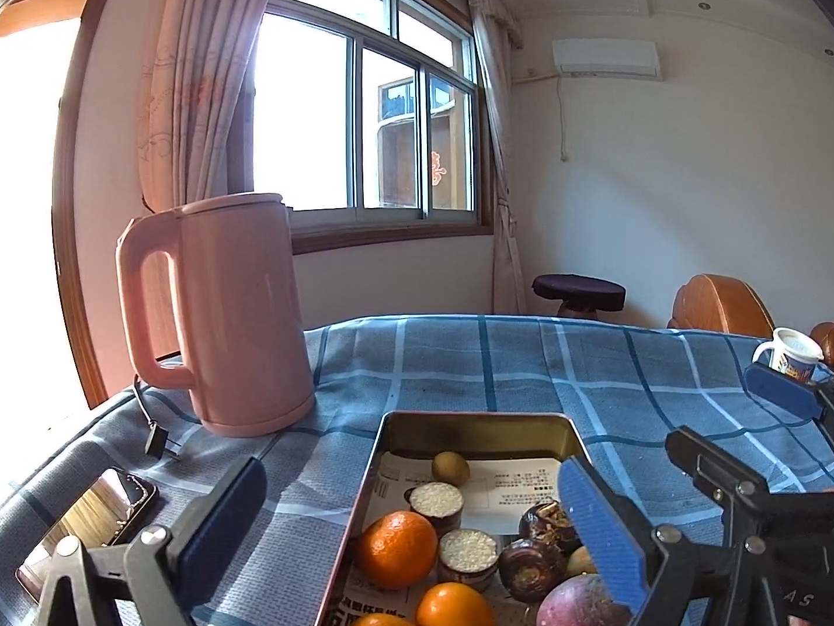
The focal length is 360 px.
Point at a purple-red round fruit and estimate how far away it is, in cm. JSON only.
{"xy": [581, 617], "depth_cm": 11.1}
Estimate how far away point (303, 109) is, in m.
1.09
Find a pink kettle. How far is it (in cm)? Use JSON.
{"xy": [233, 313], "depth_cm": 29.3}
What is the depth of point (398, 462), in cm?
28.2
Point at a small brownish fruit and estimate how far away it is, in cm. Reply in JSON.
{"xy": [450, 469], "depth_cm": 25.2}
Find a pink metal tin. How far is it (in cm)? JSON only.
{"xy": [479, 419], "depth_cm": 27.4}
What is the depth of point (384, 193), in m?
1.59
